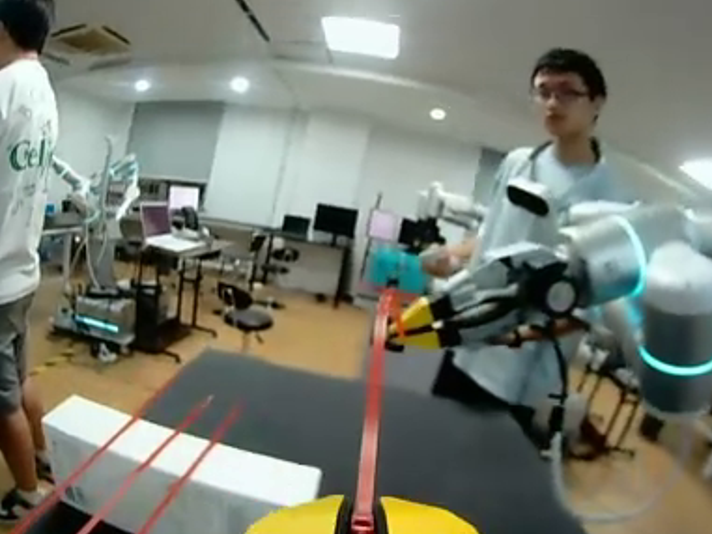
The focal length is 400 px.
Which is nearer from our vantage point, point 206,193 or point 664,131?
point 664,131

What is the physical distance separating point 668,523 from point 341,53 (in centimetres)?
427.4

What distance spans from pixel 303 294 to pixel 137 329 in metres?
2.554

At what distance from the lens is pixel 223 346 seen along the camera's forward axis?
280.1cm

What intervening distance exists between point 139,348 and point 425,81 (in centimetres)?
335.1

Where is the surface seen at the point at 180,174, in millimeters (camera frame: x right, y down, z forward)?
(-2320, -1298, 4837)

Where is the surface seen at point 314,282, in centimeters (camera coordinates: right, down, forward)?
(-49.6, 18.8, 478.1)

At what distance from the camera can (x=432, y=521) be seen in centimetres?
7.6

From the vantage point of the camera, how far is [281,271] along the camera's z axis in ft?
14.203

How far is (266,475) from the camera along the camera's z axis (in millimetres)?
300

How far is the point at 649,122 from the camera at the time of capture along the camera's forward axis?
257.5 centimetres

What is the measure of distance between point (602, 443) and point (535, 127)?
3.127 metres

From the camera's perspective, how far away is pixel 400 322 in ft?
1.255

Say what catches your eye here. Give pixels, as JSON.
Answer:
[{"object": "thin red tape", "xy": [370, 428]}]

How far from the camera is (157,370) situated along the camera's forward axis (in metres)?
2.198

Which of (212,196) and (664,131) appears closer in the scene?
(664,131)

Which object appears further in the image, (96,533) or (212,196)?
(212,196)

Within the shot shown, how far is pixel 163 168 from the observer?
190.73 inches
